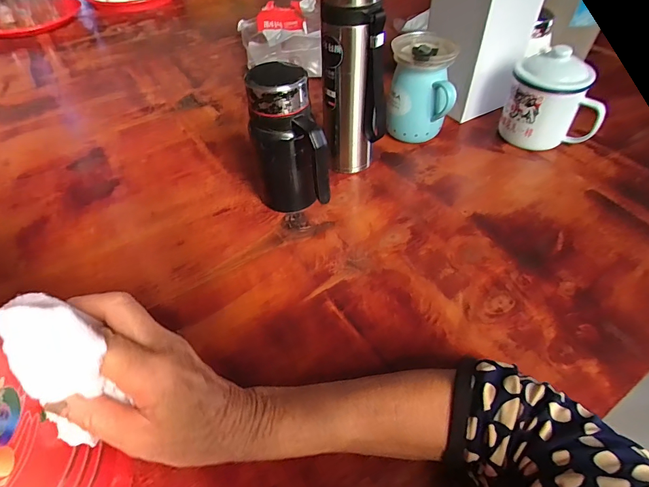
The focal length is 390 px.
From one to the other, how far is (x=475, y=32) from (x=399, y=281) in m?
0.35

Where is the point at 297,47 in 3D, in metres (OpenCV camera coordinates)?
(-0.047, -0.338, 0.678)

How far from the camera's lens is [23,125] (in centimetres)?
63.6

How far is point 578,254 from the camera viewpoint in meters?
0.42

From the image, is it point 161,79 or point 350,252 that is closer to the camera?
point 350,252

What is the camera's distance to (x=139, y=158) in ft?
1.86

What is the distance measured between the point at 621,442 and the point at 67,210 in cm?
58.6

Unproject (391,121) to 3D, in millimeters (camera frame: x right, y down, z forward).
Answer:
(95, -172, 555)

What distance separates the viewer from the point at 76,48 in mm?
887

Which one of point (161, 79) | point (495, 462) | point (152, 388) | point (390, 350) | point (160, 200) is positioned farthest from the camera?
point (161, 79)

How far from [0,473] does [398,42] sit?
55.4 centimetres

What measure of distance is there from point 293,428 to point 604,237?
39.9cm

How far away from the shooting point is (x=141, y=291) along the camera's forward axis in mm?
405

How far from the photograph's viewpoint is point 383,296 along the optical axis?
397 millimetres

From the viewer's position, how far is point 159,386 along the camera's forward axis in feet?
0.69

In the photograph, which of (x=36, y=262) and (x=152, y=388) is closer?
(x=152, y=388)

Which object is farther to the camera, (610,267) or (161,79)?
(161,79)

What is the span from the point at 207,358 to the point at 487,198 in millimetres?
379

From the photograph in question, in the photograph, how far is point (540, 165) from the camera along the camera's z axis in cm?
52.3

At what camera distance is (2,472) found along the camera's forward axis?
188mm

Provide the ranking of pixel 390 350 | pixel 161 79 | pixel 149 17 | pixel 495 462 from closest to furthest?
pixel 495 462
pixel 390 350
pixel 161 79
pixel 149 17

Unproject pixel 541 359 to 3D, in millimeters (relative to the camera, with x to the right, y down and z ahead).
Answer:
(191, 102, 346)
